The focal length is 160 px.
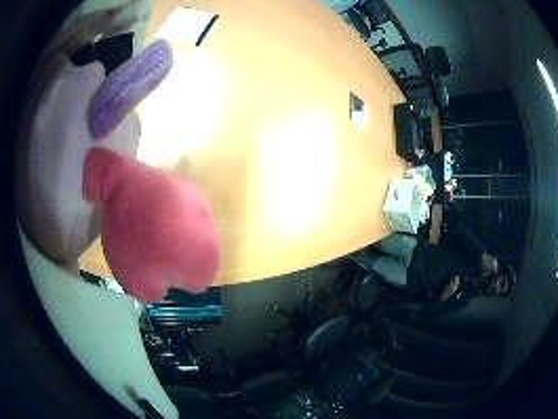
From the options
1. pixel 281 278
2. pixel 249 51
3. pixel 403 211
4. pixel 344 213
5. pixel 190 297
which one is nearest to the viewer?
pixel 249 51

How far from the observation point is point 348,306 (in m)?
2.068

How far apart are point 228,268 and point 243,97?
45.4 cm

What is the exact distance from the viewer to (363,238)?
2.436ft

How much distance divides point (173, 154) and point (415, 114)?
167.8 centimetres

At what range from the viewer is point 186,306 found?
15.49 inches

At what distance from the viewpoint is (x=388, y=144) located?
787 millimetres

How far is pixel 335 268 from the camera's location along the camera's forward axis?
6.401 ft

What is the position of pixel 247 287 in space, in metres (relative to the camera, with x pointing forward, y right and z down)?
(1.355, -0.290, 0.698)

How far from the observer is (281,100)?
40.0 centimetres

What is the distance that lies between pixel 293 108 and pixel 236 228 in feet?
1.293

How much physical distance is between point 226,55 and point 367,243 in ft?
3.298

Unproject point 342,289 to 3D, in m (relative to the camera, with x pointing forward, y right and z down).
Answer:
(2.139, 0.897, 1.230)

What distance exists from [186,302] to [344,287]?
2321 mm

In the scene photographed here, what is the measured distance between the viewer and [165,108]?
26.6cm

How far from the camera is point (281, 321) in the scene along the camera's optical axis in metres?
1.620

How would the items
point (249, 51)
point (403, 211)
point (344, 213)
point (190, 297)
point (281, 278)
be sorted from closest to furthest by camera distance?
point (249, 51) → point (190, 297) → point (344, 213) → point (403, 211) → point (281, 278)

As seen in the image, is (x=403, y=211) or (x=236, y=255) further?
(x=403, y=211)

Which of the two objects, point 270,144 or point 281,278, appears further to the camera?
point 281,278

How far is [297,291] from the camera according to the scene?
166.6 cm

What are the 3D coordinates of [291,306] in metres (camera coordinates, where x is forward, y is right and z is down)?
(1.658, 0.114, 1.102)

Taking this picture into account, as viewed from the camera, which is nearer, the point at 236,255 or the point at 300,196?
the point at 236,255

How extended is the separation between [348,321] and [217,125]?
1.878 meters
